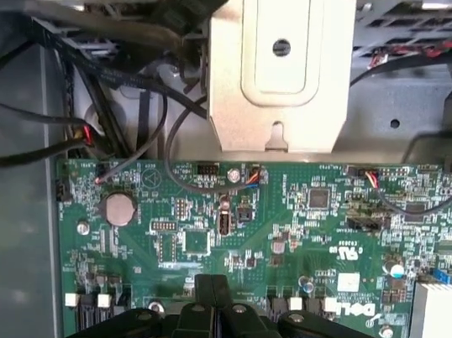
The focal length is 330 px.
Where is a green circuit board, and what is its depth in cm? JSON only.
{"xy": [309, 240], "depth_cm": 20.3}
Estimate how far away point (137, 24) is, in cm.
10.9
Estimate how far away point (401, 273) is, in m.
0.194
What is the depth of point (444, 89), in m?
0.199
